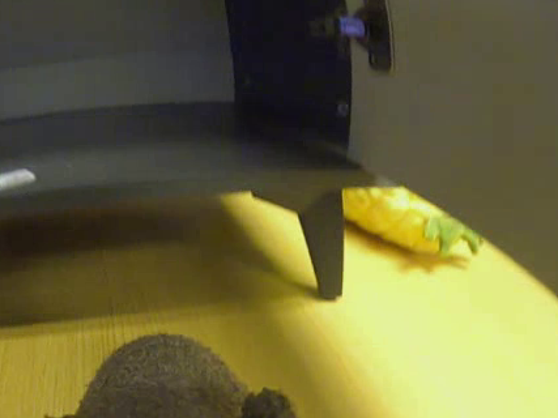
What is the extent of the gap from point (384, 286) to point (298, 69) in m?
0.212

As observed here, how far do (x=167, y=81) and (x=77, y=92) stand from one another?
0.094 meters

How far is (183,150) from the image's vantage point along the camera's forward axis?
264 mm

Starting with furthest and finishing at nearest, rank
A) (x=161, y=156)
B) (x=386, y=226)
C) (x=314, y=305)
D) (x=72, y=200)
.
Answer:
(x=386, y=226)
(x=314, y=305)
(x=161, y=156)
(x=72, y=200)

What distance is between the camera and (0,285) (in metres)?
0.293

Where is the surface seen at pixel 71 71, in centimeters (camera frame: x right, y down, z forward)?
(-18.9, -17.0, 38.1)

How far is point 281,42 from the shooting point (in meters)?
0.340

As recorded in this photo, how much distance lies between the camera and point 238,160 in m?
0.254

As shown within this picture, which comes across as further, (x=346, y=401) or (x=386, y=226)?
(x=386, y=226)

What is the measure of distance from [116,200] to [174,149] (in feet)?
0.238

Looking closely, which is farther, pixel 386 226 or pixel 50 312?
pixel 386 226

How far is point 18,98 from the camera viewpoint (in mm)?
368

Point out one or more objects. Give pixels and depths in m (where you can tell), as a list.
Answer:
- cabinet door (519, 112)
- shoe cabinet (75, 165): 0.227 m
- small handle (373, 29): 0.231 m

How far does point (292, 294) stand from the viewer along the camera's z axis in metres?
0.338

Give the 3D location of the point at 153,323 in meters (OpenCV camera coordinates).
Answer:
(-0.085, 0.091, 0.277)

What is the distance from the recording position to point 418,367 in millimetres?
274

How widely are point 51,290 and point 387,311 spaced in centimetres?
27.3

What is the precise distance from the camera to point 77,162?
0.762ft
